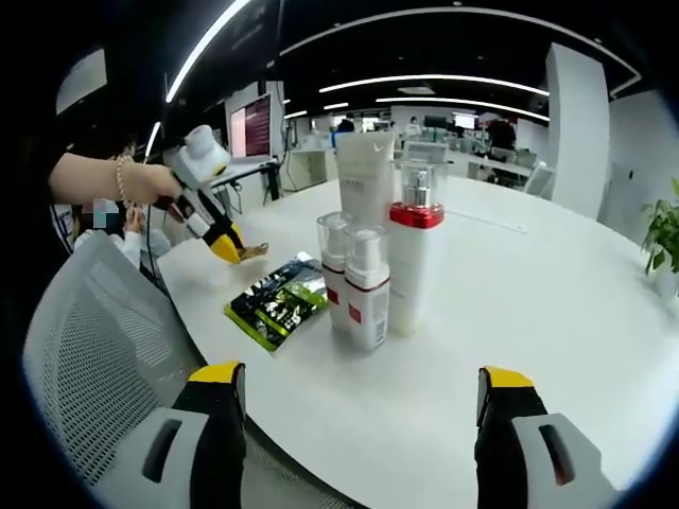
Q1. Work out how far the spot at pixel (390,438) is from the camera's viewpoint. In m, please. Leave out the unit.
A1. 0.132

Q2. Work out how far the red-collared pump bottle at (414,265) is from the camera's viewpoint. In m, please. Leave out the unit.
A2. 0.173

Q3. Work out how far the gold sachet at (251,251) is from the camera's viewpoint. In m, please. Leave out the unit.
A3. 0.332

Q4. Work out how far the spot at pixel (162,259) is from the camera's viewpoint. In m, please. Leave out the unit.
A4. 0.414

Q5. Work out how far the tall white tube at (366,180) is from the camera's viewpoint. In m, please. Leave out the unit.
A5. 0.174

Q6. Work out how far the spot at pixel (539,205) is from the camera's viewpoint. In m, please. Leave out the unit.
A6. 0.641

